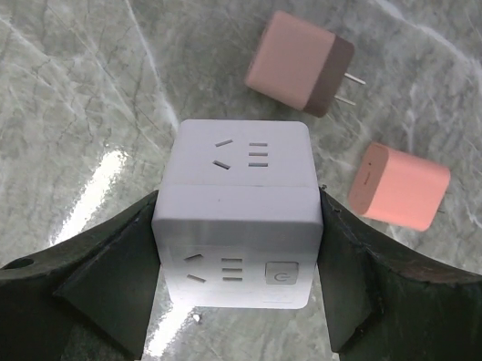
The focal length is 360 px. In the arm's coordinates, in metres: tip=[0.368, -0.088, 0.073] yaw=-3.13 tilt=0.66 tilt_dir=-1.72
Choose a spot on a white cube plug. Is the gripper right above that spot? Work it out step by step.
White cube plug: at (238, 218)
Going straight down, the gripper lands at: (239, 201)
Error right in the image ≈ -0.003 m
Error up in the image ≈ 0.005 m (measured parallel to the ground, though from here the point appears below the landing spot)
Image right, in the arm's axes = (cos(yaw), sin(yaw)) = (cos(-3.13), sin(-3.13)) = (-1.000, -0.012)
Image up, in the arm's axes = (-sin(yaw), cos(yaw)) = (0.012, -1.000)
Move = error right * image right + error up * image up = -0.003 * (-1.000, -0.012) + 0.005 * (0.012, -1.000) = (0.003, -0.005) m
Target = tip + move = (0.368, -0.088) + (0.003, -0.005) = (0.371, -0.093) m
Length of the move = sqrt(0.003^2 + (-0.005)^2) = 0.006 m
Lined up (within 0.02 m)? 0.006 < 0.02, so yes
